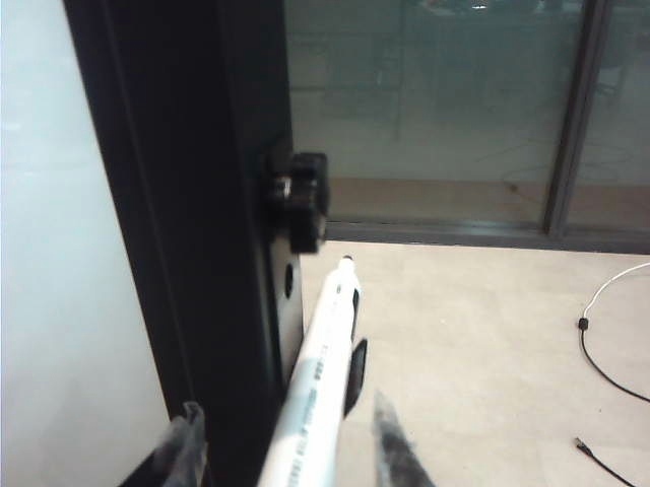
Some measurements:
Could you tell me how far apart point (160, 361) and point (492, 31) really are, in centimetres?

Around 166.1cm

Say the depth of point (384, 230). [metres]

Around 1.871m

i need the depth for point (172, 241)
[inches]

Around 3.6in

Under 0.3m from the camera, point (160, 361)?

Yes

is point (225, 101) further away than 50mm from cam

Yes

